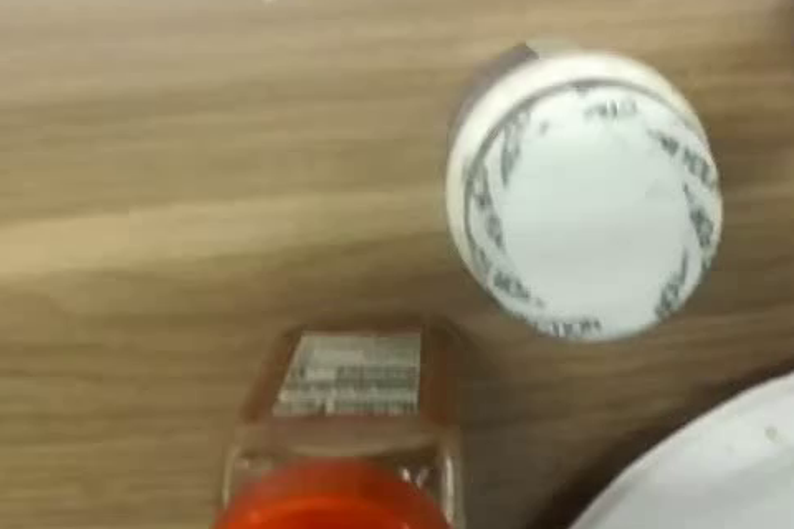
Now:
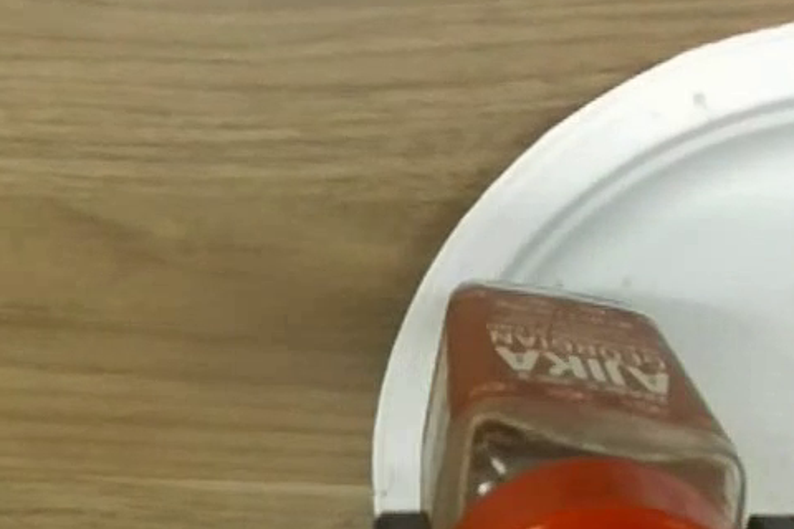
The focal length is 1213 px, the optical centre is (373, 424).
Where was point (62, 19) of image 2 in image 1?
[130, 398]
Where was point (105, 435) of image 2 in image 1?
out of view
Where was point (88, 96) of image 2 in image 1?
[162, 465]
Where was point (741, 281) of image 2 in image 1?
out of view
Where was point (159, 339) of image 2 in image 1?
out of view
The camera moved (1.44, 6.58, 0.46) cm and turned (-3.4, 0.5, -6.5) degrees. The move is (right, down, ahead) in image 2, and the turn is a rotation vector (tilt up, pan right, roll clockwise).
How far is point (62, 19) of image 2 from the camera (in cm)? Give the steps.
In image 1: (130, 398)
Lens distortion: small
With the camera's turn undone = (130, 398) rotated by (3.4, -0.5, 6.5) degrees = (127, 298)
Shift in y = 298 - 19 = 279 px
Pixels from centre = 298 - 424 = -126 px
Depth = (focal length * move down - pixels from centre * move ahead) / shift = (1213 * 6.58 - (-126) * 0.46) / 279 = (7981.54 - (-57.96)) / 279 = 8039.5 / 279 = 28.8 cm
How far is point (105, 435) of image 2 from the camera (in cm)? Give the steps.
In image 1: out of view, so can't triangulate
Depth by eye ~ 33.0 cm
